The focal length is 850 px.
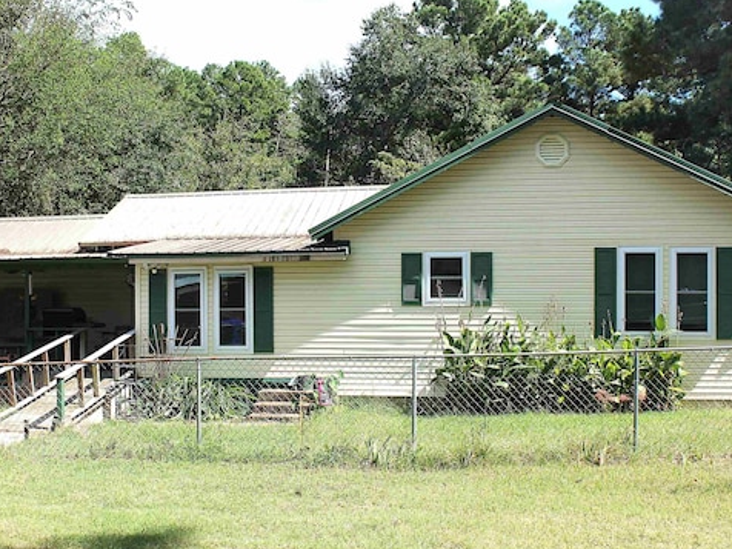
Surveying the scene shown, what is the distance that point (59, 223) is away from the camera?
1979 cm

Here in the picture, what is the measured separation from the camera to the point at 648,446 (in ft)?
31.9

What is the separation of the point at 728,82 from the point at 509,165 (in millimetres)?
16189

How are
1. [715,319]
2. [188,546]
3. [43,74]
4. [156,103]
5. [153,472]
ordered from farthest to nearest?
[156,103]
[43,74]
[715,319]
[153,472]
[188,546]

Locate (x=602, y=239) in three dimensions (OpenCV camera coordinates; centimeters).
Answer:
(404, -60, 1486)

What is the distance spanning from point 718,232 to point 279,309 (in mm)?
7653

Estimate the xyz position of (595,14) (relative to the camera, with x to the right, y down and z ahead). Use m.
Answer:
(11.97, -13.55, 45.48)

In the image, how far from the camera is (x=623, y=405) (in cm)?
1399

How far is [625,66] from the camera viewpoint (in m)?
35.0

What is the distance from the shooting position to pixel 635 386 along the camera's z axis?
9.34 m

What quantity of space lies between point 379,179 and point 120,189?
35.9 ft

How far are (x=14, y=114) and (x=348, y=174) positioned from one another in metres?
14.7

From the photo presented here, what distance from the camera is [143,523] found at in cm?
712

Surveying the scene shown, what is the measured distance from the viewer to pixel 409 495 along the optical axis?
810cm

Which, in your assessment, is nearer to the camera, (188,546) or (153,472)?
(188,546)

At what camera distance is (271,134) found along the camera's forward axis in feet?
185

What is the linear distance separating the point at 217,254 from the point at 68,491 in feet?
22.9

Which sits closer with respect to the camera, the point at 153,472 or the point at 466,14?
the point at 153,472

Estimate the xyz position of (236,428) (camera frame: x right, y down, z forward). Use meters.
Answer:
(-1.82, 2.16, 11.85)

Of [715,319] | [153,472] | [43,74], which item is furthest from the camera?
[43,74]

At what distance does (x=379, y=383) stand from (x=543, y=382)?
2.92m

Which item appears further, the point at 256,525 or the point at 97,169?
the point at 97,169

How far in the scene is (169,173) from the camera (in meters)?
32.4
